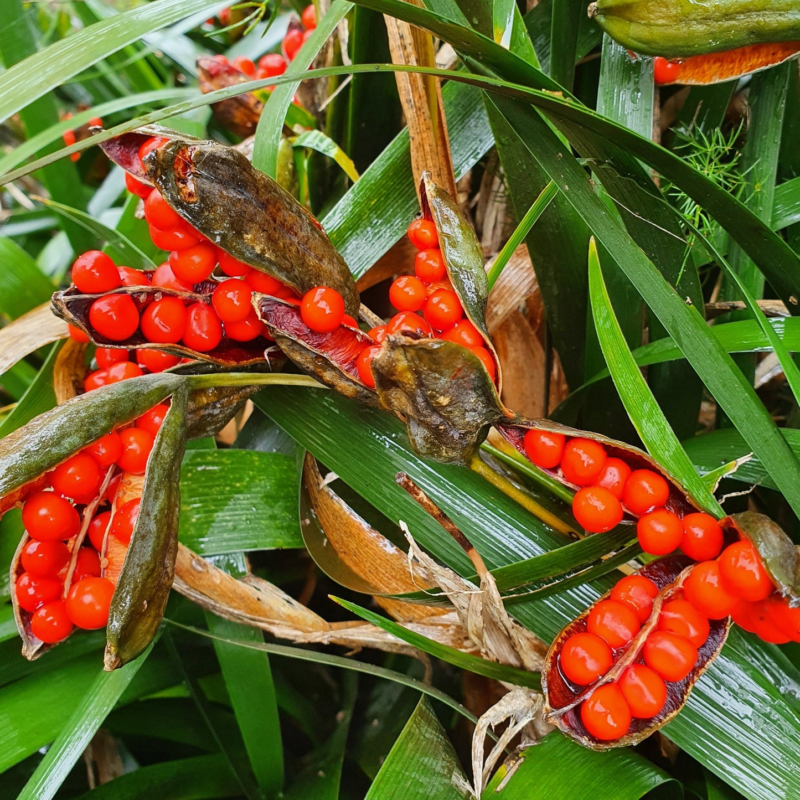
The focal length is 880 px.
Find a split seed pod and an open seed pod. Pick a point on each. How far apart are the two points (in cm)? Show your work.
Split seed pod: pixel (623, 658), depth ≈ 14.7 cm
Open seed pod: pixel (142, 299), depth ≈ 17.1 cm
Offset in the image plane ≈ 10.8 cm
Depth offset = 17.1 - 14.7 = 2.4 cm
Distance = sqrt(offset in the image plane^2 + depth offset^2) = sqrt(10.8^2 + 2.4^2) = 11.1 cm
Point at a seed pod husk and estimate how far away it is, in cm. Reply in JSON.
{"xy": [149, 546], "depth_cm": 15.1}
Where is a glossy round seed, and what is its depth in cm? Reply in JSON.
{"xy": [744, 572], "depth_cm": 14.0}
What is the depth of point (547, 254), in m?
0.200
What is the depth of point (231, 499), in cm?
19.9
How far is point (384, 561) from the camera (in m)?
0.189
